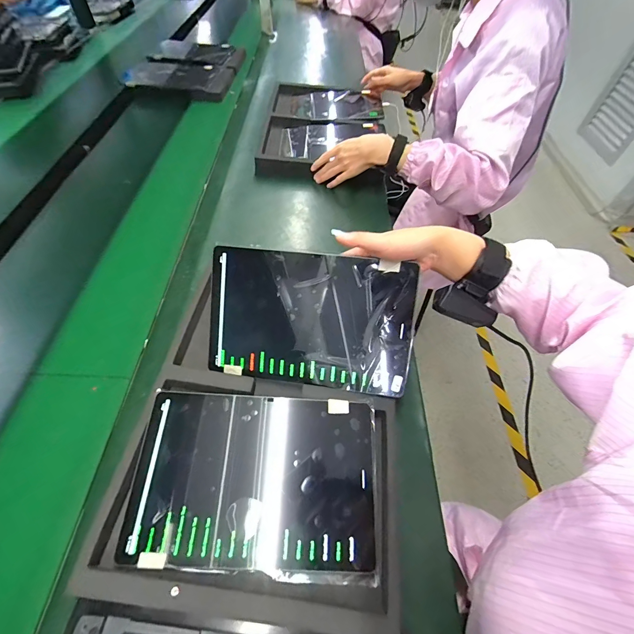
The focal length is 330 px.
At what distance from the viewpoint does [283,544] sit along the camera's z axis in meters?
0.328

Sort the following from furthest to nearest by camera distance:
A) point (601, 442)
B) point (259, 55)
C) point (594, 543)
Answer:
point (259, 55), point (601, 442), point (594, 543)

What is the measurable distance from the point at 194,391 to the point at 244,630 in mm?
228

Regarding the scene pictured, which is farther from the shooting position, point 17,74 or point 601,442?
point 17,74

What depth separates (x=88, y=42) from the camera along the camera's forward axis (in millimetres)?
1258

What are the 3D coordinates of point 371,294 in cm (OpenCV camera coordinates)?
(6.6, -2.7, 39.4)

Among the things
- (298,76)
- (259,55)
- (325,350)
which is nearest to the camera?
(325,350)

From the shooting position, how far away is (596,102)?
1.642m

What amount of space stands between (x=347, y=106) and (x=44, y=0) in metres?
1.677

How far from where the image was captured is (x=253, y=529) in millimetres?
332

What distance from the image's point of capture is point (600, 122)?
189.1 centimetres

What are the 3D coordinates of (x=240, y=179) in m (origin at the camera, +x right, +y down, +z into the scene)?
(-0.164, -0.296, 0.706)

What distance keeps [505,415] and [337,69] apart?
1.829 metres

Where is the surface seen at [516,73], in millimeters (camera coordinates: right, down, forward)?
(328, -400, 539)

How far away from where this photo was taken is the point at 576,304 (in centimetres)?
35.2

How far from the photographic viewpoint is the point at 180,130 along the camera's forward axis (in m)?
0.846

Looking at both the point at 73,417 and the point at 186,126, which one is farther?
the point at 186,126

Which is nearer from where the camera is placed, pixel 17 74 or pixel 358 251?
pixel 358 251

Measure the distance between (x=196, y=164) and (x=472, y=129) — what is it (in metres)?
0.576

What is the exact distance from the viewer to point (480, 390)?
4.277 ft

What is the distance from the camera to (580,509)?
0.222 metres

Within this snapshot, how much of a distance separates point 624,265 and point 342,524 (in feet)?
9.017

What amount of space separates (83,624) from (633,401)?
0.463 meters
